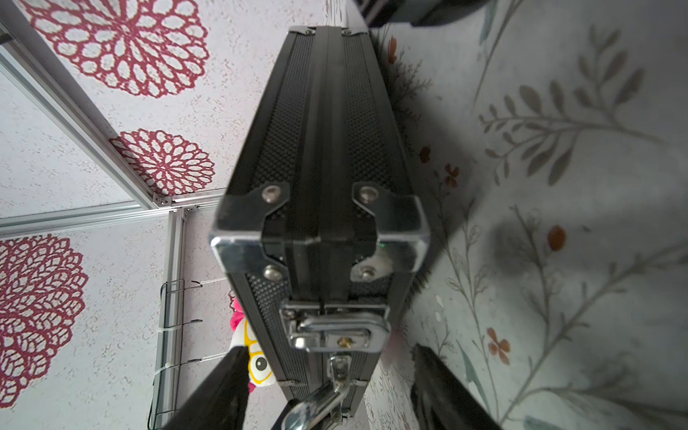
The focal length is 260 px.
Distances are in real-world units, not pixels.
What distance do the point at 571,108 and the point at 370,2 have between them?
65 mm

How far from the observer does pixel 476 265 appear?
0.423 feet

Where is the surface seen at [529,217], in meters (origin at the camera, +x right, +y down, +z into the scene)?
(0.066, 0.001, 0.097)

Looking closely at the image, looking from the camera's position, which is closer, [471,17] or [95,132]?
[471,17]

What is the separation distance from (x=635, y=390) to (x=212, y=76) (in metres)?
0.532

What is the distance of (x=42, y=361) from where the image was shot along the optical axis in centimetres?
48.6

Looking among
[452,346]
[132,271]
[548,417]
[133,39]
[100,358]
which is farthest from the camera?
[132,271]

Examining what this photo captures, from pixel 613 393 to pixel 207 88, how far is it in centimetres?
54.4

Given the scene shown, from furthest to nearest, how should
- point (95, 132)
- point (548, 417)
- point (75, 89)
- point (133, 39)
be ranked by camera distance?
1. point (95, 132)
2. point (75, 89)
3. point (133, 39)
4. point (548, 417)

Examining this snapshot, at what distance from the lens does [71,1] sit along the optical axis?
30.9cm

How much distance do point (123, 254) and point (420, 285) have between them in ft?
2.322

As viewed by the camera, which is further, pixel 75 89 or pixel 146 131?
pixel 146 131

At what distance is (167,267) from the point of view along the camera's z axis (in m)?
0.569

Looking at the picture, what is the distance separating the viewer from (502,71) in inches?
3.90

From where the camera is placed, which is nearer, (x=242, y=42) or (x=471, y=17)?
(x=471, y=17)

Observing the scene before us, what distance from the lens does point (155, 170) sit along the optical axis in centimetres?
56.3

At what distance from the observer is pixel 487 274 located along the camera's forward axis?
12.2 cm

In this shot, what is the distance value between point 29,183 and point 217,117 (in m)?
0.424

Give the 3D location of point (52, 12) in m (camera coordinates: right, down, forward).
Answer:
(-0.371, -0.240, 0.312)

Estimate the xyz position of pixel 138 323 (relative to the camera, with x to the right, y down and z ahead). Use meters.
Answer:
(-0.440, 0.216, 0.538)

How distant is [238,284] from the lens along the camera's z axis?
0.282 ft

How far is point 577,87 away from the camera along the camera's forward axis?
0.077m

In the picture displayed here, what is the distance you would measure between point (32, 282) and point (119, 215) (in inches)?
8.21
